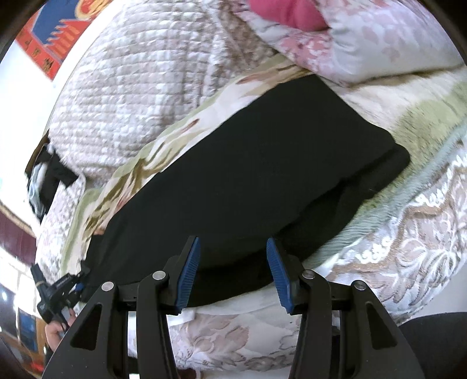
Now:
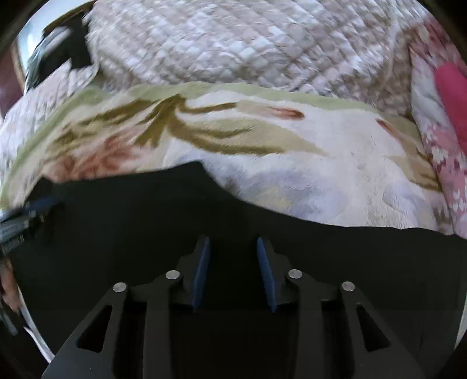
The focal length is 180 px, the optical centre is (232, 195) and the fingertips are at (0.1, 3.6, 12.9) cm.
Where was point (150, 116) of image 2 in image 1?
[132, 179]
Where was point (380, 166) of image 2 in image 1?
[235, 107]
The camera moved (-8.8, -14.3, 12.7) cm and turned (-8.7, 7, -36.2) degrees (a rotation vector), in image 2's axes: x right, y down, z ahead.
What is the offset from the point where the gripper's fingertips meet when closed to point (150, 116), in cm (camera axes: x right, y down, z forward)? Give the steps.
Match in image 1: (132, 179)
Lens distortion: too large to triangulate
Depth ≈ 26.3 cm
Right of the camera ≈ -14.0 cm
Down from the camera ≈ -13.4 cm
From the fingertips = (right, down, depth) − fingertips = (-14.0, -13.4, 26.3) − (0.1, 3.6, 12.9) = (-14.1, -17.0, 13.4) cm
Between the fingers? no
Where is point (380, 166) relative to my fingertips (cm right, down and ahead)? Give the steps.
Match in image 1: (235, 107)
Lens distortion: too large to triangulate
Depth ≈ 14.6 cm
Right of the camera ≈ 16.3 cm
Down from the camera ≈ -3.2 cm
From the fingertips = (right, down, depth) − fingertips = (16.3, -3.2, 14.6) − (0.1, 3.6, 12.9) = (16.2, -6.8, 1.7) cm
Between the fingers? no
